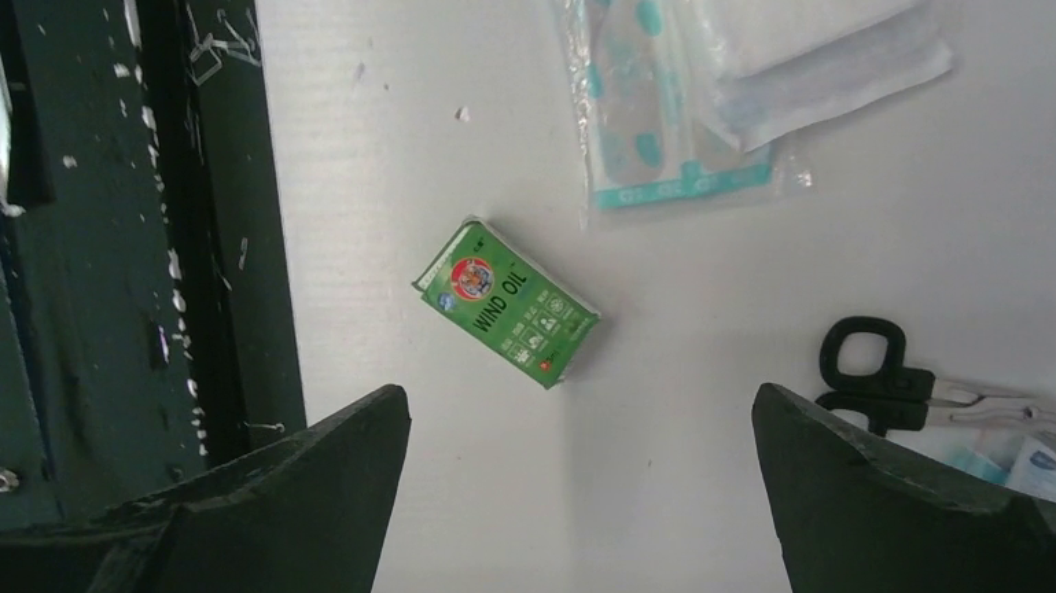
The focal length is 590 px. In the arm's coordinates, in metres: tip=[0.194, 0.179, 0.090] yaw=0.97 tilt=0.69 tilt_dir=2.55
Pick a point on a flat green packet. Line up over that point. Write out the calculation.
Flat green packet: pixel (507, 302)
Going straight down, the gripper lands at: (582, 341)
Gap right in the picture ~ -0.027 m
Gap up in the picture ~ 0.014 m
Picture right, in the arm's axes = (cos(yaw), sin(yaw)) = (cos(0.97), sin(0.97)) = (0.565, 0.825)
Picture up, in the arm's axes = (-sin(yaw), cos(yaw)) = (-0.825, 0.565)
Move = gap right * picture right + gap up * picture up = -0.027 * (0.565, 0.825) + 0.014 * (-0.825, 0.565) = (-0.027, -0.014) m
Target = tip + move = (0.194, 0.179) + (-0.027, -0.014) = (0.167, 0.165) m
Length of the move = sqrt((-0.027)**2 + (-0.014)**2) = 0.030 m
Lined up already (within 0.02 m)? 0.030 >= 0.02, so no
